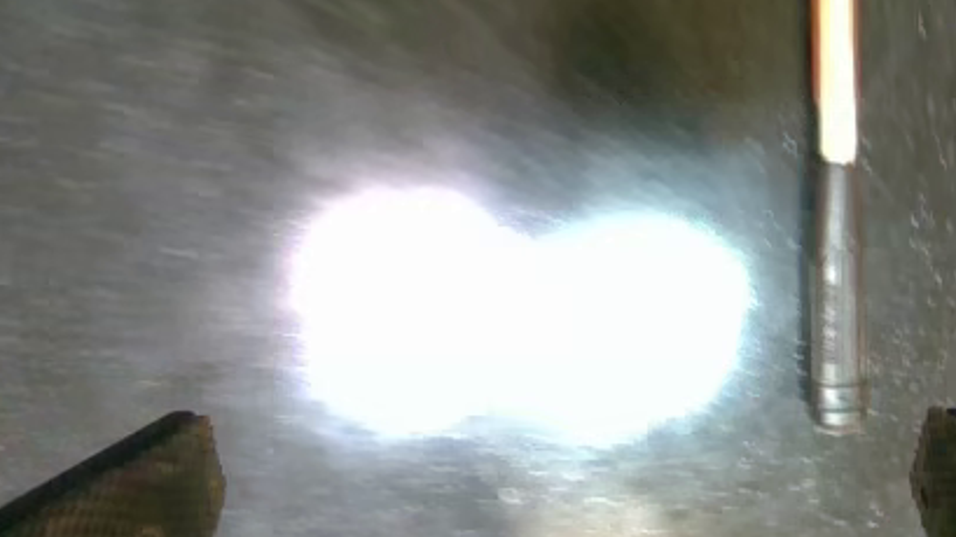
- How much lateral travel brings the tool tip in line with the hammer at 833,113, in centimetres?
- 7.5 centimetres to the right, more or less.
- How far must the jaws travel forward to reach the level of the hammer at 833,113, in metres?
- The hammer at 833,113 is 0.138 metres ahead.
